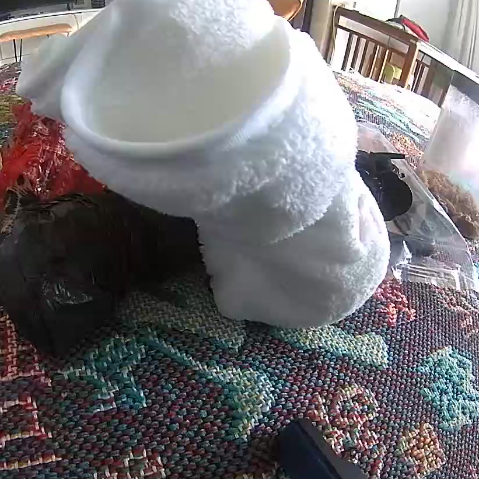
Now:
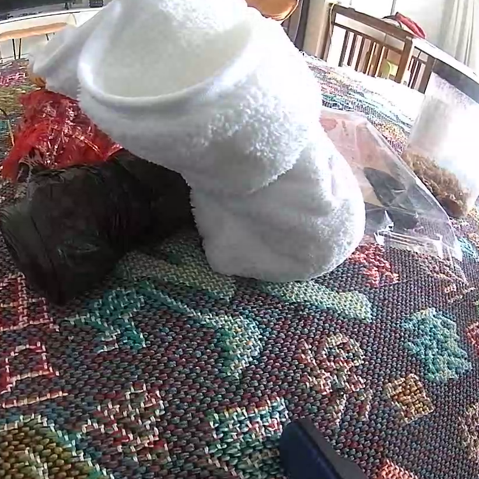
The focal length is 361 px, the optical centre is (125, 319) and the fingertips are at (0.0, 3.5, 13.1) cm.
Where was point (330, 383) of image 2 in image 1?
[342, 442]
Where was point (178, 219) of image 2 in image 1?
[184, 257]
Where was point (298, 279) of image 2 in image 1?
[314, 325]
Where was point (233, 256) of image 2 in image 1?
[245, 302]
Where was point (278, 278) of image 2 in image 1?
[293, 324]
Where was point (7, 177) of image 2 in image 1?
out of view
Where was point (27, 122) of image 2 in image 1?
[17, 142]
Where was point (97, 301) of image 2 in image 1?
[93, 351]
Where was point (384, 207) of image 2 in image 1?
[402, 237]
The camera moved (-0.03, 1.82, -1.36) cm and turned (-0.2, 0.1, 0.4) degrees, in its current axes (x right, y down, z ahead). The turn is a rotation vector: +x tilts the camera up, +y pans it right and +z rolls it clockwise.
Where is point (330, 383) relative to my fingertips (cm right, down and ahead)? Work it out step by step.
Match in image 1: (342, 442)
Lens distortion: too large to triangulate
Depth ≈ 12.0 cm
Right of the camera ≈ 7.8 cm
Down from the camera ≈ 2.4 cm
From the fingertips = (right, down, depth) − fingertips = (7.8, 2.4, 12.0) − (0.0, 3.5, 13.1) = (7.8, -1.1, -1.1) cm
Between the fingers? no
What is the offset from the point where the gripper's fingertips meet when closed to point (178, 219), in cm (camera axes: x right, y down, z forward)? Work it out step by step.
Match in image 1: (184, 257)
Lens distortion: small
With the camera's turn undone = (184, 257) rotated by (0.2, -0.1, -0.4) degrees = (183, 255)
Parallax in y = 255 − 219 = 36 px
Pixels from centre = 255 − 319 = -64 px
Depth = (focal length × move down − pixels from centre × move ahead) ÷ parallax = (361 × 1.82 − (-64) × (-1.36)) ÷ 36 = (657.02 − 87.04) ÷ 36 = 569.98 ÷ 36 = 15.8 cm
Right of the camera = (x − centre x) × depth ÷ focal length = (178 − 125) × 15.8 ÷ 361 = 2.3 cm
Down from the camera = (y − centre y) × depth ÷ focal length = (219 − 319) × 15.8 ÷ 361 = -4.4 cm
From the fingertips = (right, down, depth) − fingertips = (2.3, -4.4, 15.8) − (0.0, 3.5, 13.1) = (2.3, -7.9, 2.7) cm
Between the fingers? no
